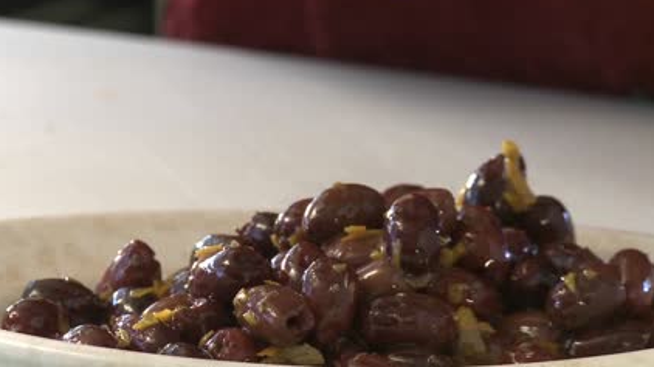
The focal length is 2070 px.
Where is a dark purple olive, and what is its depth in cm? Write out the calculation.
Pixel: (409, 321)
Endpoints: (363, 319), (454, 324)
Size in pixels = sqrt((454 - 363)**2 + (324 - 319)**2) = 91 px
Actual size ~ 2.1 cm
Depth = focal length * actual size / size in pixels = 2070 * 2.1 / 91 = 47.8 cm
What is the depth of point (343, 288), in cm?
47.9
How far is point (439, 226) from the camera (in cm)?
50.6
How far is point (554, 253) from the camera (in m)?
0.52
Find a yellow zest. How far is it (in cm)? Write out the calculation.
Pixel: (515, 178)
Endpoints: (507, 140), (523, 211)
Size in pixels = sqrt((523 - 507)**2 + (211 - 140)**2) = 73 px
Actual size ~ 1.9 cm
Depth = focal length * actual size / size in pixels = 2070 * 1.9 / 73 = 53.9 cm
